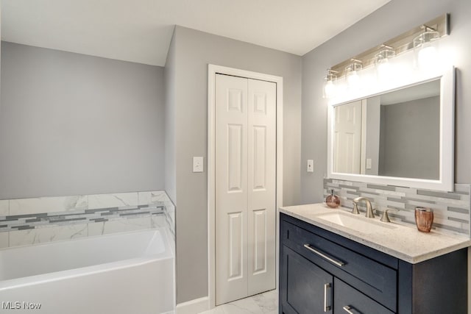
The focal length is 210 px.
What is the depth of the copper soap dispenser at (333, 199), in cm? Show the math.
Edge pixels: (332, 189), (332, 208)
Physical span: about 15.7 cm
Span in pixels = 208 - 189 = 19 px
Depth = focal length * physical span / span in pixels = 210 * 15.7 / 19 = 173.5 cm
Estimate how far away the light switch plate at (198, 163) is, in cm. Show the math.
Edge pixels: (198, 156), (198, 172)
Physical span: about 13.8 cm
Span in pixels = 172 - 156 = 16 px
Depth = focal length * physical span / span in pixels = 210 * 13.8 / 16 = 181.1 cm
